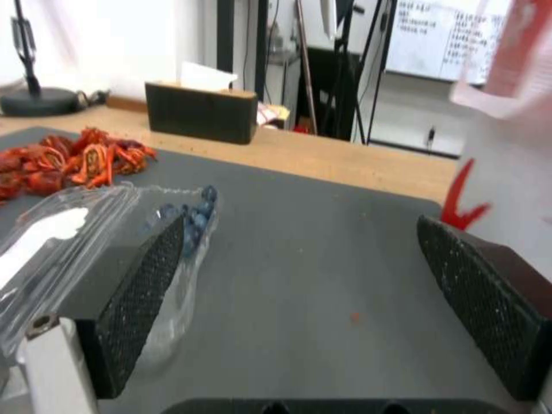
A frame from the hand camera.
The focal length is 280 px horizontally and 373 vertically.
- Please report the distance between the lens and the container at (110,230).
- Its depth is about 10.7 in.
- what is distance of the bag at (508,149) to the camera
- 9.7 in, roughly.
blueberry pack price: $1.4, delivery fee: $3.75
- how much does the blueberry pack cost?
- the blueberry pack costs $1.4.
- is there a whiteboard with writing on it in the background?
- yes, at the upper right
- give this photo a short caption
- gripper over a grey mat with food items
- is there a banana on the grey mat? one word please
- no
